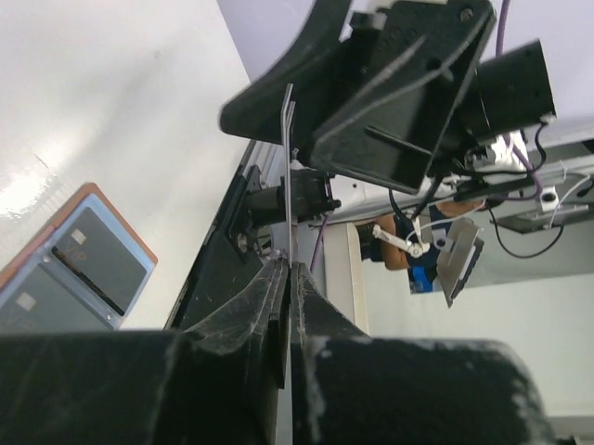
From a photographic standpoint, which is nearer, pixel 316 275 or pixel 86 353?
pixel 86 353

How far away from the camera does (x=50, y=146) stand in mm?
287

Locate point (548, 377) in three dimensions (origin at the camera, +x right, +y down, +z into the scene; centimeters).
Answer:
(152.1, 93.4, 220.9)

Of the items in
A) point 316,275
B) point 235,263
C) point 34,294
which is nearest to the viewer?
point 34,294

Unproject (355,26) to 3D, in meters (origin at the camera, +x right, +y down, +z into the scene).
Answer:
(0.034, -0.126, 0.227)

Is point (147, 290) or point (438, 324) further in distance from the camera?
point (438, 324)

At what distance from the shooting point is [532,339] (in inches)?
92.10

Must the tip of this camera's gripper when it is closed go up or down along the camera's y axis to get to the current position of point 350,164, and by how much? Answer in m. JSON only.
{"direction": "up", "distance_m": 0.045}

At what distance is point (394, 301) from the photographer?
2751 mm

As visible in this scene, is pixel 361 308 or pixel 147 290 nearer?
pixel 147 290

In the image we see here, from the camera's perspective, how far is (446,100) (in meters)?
0.190

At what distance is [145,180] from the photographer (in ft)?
1.273

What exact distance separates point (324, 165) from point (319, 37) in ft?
0.325

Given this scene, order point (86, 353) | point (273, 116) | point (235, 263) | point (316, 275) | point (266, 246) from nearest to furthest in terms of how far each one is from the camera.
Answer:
point (86, 353), point (273, 116), point (235, 263), point (266, 246), point (316, 275)

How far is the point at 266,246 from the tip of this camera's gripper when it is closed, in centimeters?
51.3

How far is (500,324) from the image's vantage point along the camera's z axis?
96.15 inches

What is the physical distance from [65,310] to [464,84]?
0.304 metres

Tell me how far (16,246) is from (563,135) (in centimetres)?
98.3

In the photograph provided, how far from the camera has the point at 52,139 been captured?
29.0 cm

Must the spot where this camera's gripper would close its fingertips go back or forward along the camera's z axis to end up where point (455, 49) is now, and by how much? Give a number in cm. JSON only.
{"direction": "forward", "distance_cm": 2.5}

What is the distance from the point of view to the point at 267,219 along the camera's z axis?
601 mm

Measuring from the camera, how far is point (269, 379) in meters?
0.082

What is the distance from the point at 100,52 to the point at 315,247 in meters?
0.685

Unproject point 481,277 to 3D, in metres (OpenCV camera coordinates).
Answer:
(1.327, 0.380, 2.657)

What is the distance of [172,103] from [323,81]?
304 millimetres

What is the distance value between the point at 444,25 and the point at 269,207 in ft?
1.422

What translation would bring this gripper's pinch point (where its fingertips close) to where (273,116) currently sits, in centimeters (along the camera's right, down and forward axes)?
(-1.1, -7.7, 5.2)
